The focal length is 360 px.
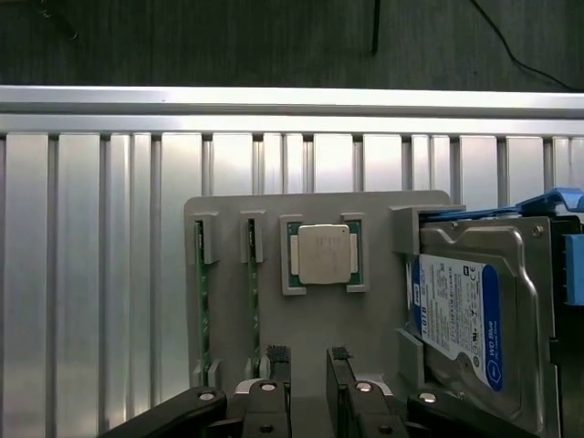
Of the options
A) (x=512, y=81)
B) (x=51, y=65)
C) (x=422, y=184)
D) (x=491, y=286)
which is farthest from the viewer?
(x=512, y=81)

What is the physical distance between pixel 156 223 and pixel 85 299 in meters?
0.080

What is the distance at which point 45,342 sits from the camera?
0.892 feet

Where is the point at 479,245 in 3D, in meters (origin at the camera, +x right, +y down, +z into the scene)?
(0.093, 0.011, 0.176)

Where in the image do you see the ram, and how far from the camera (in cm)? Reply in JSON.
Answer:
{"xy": [203, 300], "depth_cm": 25.2}

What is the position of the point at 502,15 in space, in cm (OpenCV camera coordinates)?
(71.0, -70.1, 119.6)

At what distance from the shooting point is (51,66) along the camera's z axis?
109.7cm

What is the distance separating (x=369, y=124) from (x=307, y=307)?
152mm

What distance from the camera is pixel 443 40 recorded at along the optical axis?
1176mm

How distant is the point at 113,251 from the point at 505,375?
266 mm

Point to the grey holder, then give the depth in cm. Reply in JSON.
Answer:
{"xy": [319, 319], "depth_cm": 27.4}

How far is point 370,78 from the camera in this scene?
1.152 meters

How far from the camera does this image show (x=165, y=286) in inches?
10.88

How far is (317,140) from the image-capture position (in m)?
0.286

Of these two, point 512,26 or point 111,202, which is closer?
point 111,202

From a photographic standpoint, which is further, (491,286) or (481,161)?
(481,161)

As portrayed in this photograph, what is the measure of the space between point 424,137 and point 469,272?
0.468ft

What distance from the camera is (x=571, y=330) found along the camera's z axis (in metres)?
0.132

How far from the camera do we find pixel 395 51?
116.2cm
